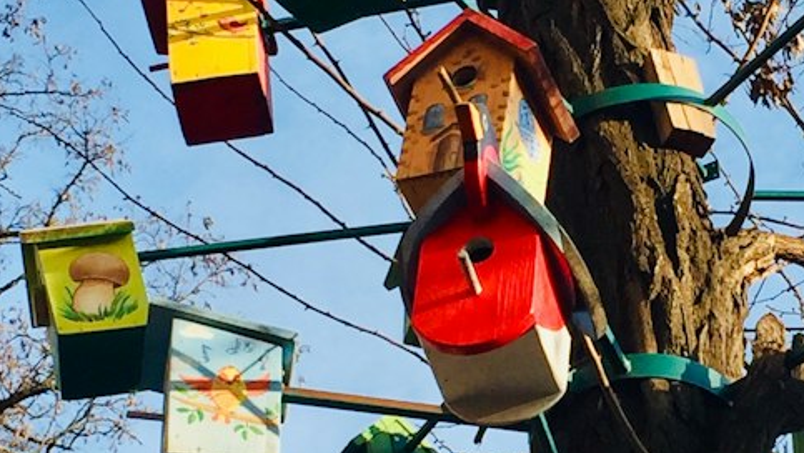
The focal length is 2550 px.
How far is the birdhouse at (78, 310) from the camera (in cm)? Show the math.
Edges: (78, 225), (103, 397)
Real size ≈ 35.0 cm
Apparent size = √((103 - 78)² + (397 - 225)²) = 174 px
Depth = focal length × real size / apparent size = 2550 × 35.0 / 174 = 512.9 cm
